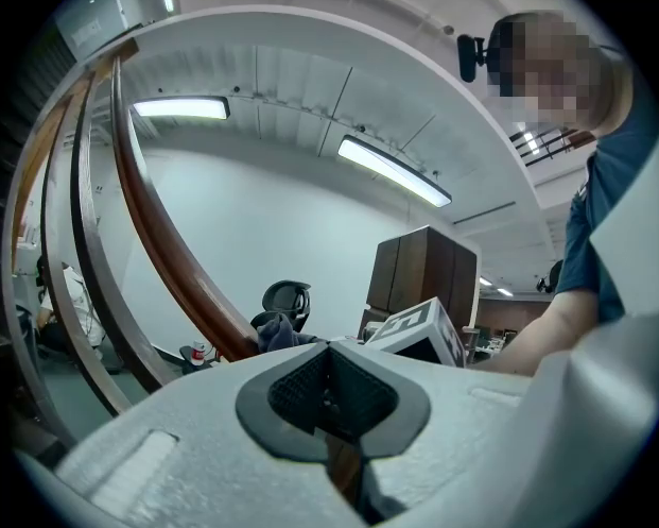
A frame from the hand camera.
**Question:** Say which is more distant from the camera: the point at <472, 295> or the point at <454, 159>.
**Answer:** The more distant is the point at <454, 159>.

**Question:** Does the point at <340, 226> fall at a range of less than 1 m from the camera?
**Answer:** nope

**Question:** Depth to the point at <368, 211>, please.
**Answer:** Depth: 1.75 m.

**Question:** Find the distance between the point at <382, 163> and the camera.
**Answer:** Around 1.14 m.

**Question:** Based on this photo, what's the distance between the point at <472, 295> and the point at <382, 163>?
**Answer:** That's roughly 1.27 m.

**Question:** Quick one: depth of the point at <305, 181>?
**Answer:** 1.59 m or so.

**Question:** Give the depth of the point at <301, 121> relative to the camera.
**Answer:** 1.24 m, roughly.

